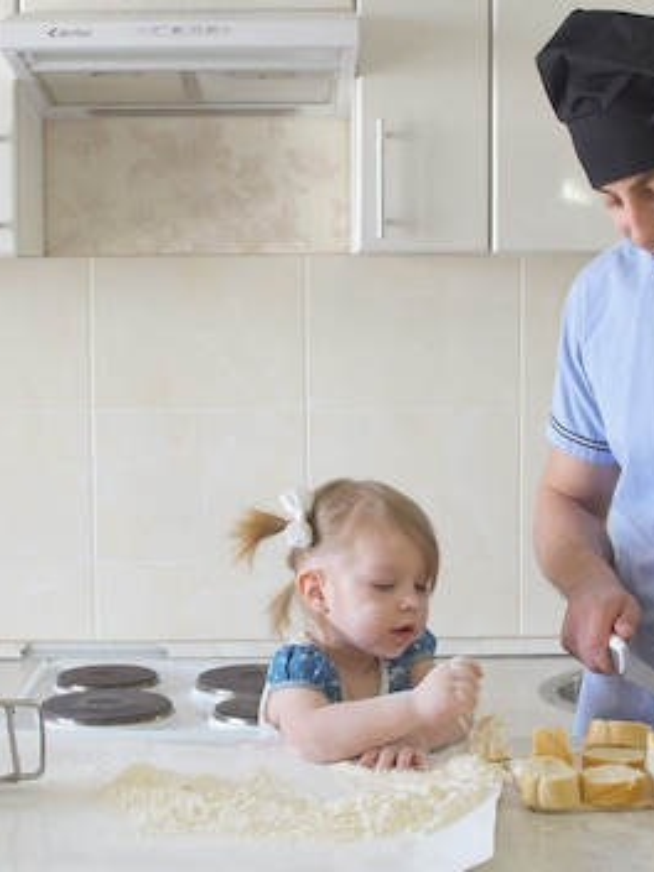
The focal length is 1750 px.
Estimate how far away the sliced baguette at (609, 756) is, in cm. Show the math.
Opposite edges: (580, 755), (645, 758)
True size ≈ 6.1 cm
Size in the image = sqrt((645 - 580)^2 + (758 - 755)^2) = 65 px
Distance from the camera = focal length * true size / size in the image = 1750 * 6.1 / 65 = 164.2 cm
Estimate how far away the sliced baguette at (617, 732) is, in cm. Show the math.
Opposite edges: (586, 729), (651, 731)
True size ≈ 6.4 cm
Size in the image = sqrt((651 - 586)^2 + (731 - 729)^2) = 65 px
Distance from the camera = focal length * true size / size in the image = 1750 * 6.4 / 65 = 172.3 cm
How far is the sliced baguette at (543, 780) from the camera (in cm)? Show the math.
Opposite edges: (514, 781), (579, 781)
True size ≈ 5.8 cm
Size in the image = 579 - 514 = 65 px
Distance from the camera = focal length * true size / size in the image = 1750 * 5.8 / 65 = 156.2 cm
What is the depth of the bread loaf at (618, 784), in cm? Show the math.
Opposite edges: (580, 786), (648, 786)
True size ≈ 6.1 cm
Size in the image = 648 - 580 = 68 px
Distance from the camera = focal length * true size / size in the image = 1750 * 6.1 / 68 = 157.0 cm
